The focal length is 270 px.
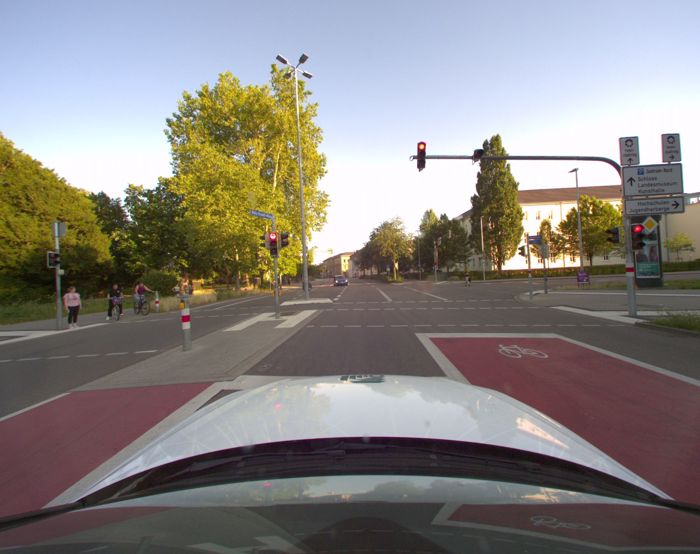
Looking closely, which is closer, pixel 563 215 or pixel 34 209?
pixel 34 209

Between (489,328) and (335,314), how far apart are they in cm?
557

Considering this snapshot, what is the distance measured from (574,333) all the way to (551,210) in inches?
2203

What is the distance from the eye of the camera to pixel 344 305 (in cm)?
1358

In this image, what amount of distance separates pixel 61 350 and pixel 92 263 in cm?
3043

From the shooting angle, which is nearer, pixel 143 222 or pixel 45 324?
pixel 45 324

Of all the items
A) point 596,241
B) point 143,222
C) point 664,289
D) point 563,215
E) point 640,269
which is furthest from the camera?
point 563,215

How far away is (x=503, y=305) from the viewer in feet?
41.3

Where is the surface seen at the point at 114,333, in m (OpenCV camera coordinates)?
(-8.10, 1.91, 9.67)

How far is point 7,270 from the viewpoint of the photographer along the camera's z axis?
2490 centimetres

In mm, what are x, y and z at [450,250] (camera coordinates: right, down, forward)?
(16185, -4184, 42968)

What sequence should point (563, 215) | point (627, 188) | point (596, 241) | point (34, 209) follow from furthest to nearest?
point (563, 215) > point (596, 241) > point (34, 209) > point (627, 188)

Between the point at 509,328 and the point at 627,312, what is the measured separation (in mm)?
5524

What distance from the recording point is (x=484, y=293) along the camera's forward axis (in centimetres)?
1860

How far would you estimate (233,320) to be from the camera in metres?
10.9

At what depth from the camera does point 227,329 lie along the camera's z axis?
884cm

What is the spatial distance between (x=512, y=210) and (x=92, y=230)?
5040 cm

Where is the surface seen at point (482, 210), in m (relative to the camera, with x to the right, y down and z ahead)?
(20.04, -9.83, 39.94)

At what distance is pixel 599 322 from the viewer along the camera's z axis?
7.98m

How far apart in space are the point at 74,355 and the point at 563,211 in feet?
215

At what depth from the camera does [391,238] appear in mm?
40846

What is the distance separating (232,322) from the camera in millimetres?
10249

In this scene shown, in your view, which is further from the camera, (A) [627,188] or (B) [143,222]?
(B) [143,222]
